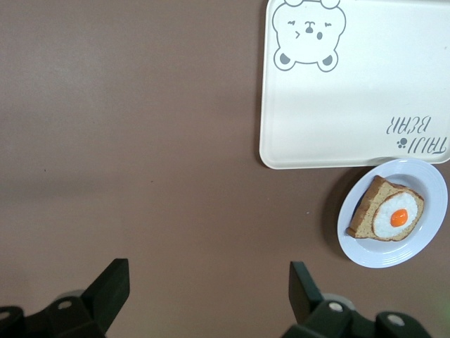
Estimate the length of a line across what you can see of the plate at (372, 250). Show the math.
True size: about 21.9 cm
Edges: (348, 257), (436, 169)
Size in pixels = sqrt((436 - 348)^2 + (257 - 169)^2) = 124 px
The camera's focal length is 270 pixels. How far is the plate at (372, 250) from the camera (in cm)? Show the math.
Depth = focal length * true size / size in pixels = 270 * 21.9 / 124 = 47.7 cm
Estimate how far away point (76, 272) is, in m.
0.462
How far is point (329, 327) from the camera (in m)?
0.093
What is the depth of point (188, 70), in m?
0.396
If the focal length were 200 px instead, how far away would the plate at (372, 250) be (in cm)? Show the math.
Depth = focal length * true size / size in pixels = 200 * 21.9 / 124 = 35.3 cm
